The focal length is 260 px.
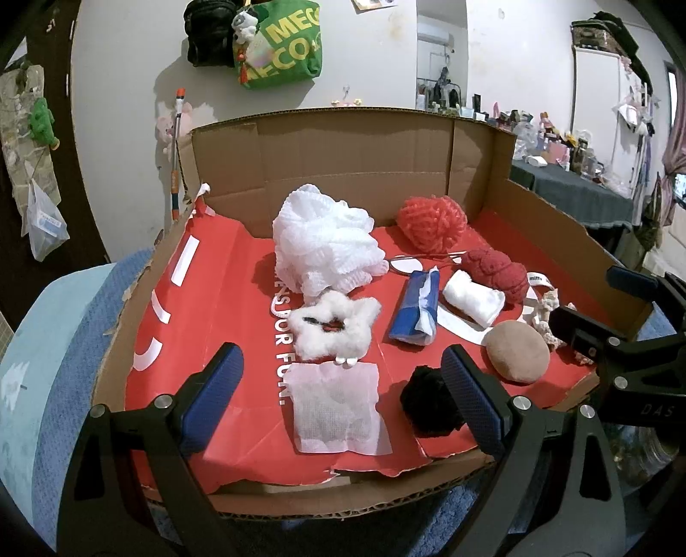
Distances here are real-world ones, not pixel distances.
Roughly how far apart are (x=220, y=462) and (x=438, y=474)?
10.6 centimetres

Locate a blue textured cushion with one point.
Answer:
(77,371)

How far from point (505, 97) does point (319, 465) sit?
5.482 ft

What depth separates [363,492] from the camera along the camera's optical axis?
0.089 meters

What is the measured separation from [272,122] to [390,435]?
264mm

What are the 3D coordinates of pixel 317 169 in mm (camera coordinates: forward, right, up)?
(254, -23, 106)

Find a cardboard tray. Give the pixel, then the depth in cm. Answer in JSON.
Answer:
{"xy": [356, 154], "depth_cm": 25.2}

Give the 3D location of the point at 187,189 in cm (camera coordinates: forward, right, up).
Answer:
(20.4, -13.9, 7.7)

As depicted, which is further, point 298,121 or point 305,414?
point 298,121

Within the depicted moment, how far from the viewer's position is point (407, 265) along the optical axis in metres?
0.244

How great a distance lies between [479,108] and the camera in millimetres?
1026

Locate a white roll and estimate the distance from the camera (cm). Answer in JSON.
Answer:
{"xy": [472, 298], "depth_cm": 18.1}

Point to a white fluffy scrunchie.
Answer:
(335,328)

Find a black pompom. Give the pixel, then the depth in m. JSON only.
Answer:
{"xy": [429, 403], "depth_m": 0.112}

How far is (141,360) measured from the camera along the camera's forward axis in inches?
4.25

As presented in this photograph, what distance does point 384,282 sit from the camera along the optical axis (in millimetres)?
220

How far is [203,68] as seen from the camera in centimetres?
73.5

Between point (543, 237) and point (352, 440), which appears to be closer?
point (352, 440)

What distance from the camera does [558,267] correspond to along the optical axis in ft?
0.658

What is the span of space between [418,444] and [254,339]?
0.124m

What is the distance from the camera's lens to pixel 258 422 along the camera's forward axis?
12.5cm

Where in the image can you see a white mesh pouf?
(326,244)

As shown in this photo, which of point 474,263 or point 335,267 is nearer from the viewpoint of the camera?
point 335,267
